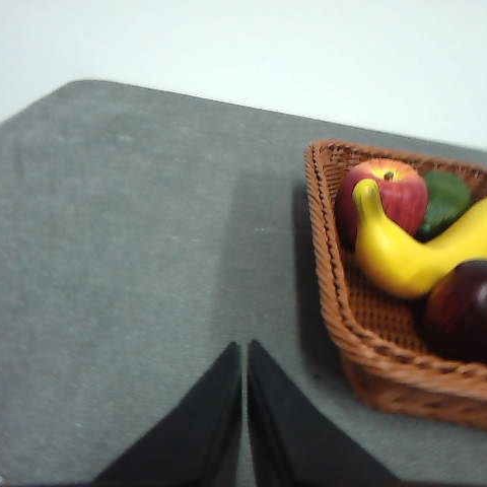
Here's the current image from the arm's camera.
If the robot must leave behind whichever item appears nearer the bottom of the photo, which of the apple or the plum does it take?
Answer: the apple
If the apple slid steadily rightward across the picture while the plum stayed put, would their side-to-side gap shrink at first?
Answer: yes
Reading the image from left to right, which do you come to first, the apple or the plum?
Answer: the apple
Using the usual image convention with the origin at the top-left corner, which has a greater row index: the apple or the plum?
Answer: the plum
